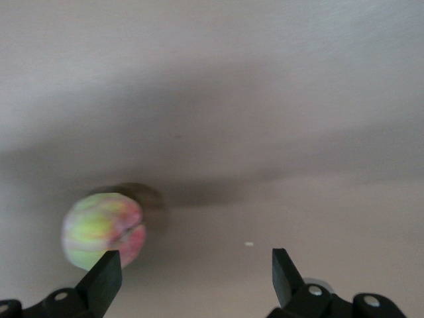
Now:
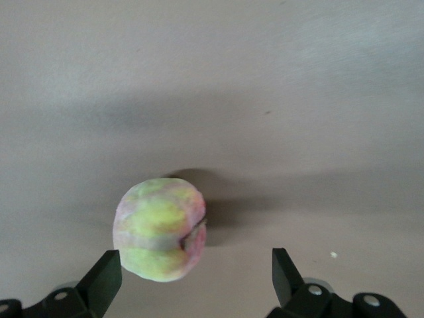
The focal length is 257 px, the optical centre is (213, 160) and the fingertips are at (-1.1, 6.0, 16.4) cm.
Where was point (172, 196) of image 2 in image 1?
[103, 210]
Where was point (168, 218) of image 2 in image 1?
[98, 227]
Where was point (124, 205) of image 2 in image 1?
[68, 218]
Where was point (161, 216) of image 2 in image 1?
[92, 227]
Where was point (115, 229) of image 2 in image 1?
[62, 237]
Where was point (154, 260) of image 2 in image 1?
[90, 258]
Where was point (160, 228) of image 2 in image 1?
[92, 236]
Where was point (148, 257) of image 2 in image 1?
[86, 256]
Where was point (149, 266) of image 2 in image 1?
[88, 262]
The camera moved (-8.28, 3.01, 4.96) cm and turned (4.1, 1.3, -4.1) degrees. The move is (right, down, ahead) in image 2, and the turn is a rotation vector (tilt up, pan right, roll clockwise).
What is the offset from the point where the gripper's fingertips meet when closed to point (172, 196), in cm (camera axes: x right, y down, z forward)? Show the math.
In image 1: (103, 210)
Lens distortion: small
With the camera's turn undone = (103, 210) rotated by (-4.1, -1.3, 4.1) degrees = (90, 222)
Parallax in x = 90 − 172 = -82 px
Pixels from centre = 90 − 213 = -123 px
Depth = (focal length × move right − pixels from centre × move ahead) ÷ parallax = (257 × (-8.28) − (-123) × 4.96) ÷ (-82) = (-2127.96 − (-610.08)) ÷ (-82) = -1517.88 ÷ (-82) = 18.5 cm
Right of the camera = (x − centre x) × depth ÷ focal length = (172 − 213) × 18.5 ÷ 257 = -3.0 cm
Down from the camera = (y − centre y) × depth ÷ focal length = (196 − 160) × 18.5 ÷ 257 = 2.6 cm
From the fingertips = (right, down, depth) − fingertips = (-3.0, 2.6, 18.5) − (-1.1, 6.0, 16.4) = (-1.9, -3.4, 2.1) cm
Between the fingers? no
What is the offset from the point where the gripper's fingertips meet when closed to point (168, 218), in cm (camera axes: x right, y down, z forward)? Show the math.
In image 1: (98, 227)
Lens distortion: small
With the camera's turn undone = (98, 227) rotated by (-4.1, -1.3, 4.1) degrees = (83, 239)
Parallax in x = 83 − 168 = -85 px
Pixels from centre = 83 − 213 = -130 px
Depth = (focal length × move right − pixels from centre × move ahead) ÷ parallax = (257 × (-8.28) − (-130) × 4.96) ÷ (-85) = (-2127.96 − (-644.8)) ÷ (-85) = -1483.16 ÷ (-85) = 17.4 cm
Right of the camera = (x − centre x) × depth ÷ focal length = (168 − 213) × 17.4 ÷ 257 = -3.0 cm
Down from the camera = (y − centre y) × depth ÷ focal length = (218 − 160) × 17.4 ÷ 257 = 3.9 cm
From the fingertips = (right, down, depth) − fingertips = (-3.0, 3.9, 17.4) − (-1.1, 6.0, 16.4) = (-1.9, -2.1, 1.0) cm
Between the fingers? no
